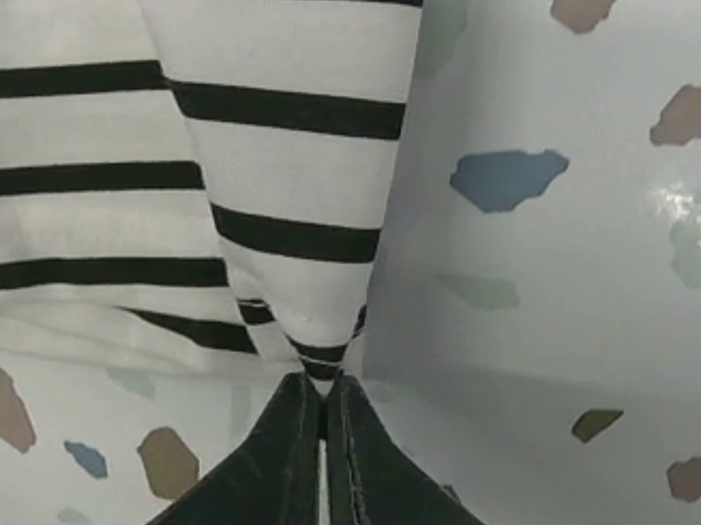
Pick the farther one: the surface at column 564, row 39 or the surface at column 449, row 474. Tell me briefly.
The surface at column 449, row 474, by depth.
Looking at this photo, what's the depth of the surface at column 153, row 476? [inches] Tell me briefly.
Somewhere near 7.4 in.
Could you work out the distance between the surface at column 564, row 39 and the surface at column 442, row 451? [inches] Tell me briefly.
Approximately 3.2 in.
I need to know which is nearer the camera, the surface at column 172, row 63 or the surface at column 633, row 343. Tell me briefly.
The nearer one is the surface at column 172, row 63.
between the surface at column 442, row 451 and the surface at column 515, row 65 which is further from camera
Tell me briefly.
My answer is the surface at column 442, row 451.
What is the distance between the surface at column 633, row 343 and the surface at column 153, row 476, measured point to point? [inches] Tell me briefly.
Just about 4.2 in.
